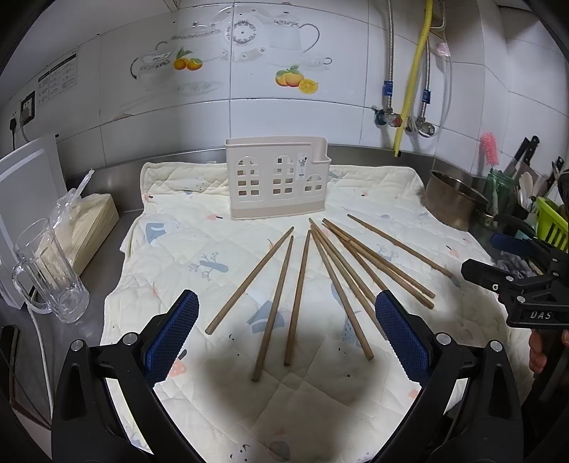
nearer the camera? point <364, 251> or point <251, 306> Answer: point <251, 306>
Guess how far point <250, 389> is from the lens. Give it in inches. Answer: 6.4 in
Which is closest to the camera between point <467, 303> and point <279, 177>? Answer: point <467, 303>
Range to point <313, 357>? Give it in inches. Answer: 7.7 in
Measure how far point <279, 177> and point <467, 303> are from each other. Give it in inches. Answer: 15.0 in
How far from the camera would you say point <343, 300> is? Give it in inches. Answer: 10.0 in
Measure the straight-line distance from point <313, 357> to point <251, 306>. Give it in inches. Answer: 3.7 in
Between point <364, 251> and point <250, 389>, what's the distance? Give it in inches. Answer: 10.1 in
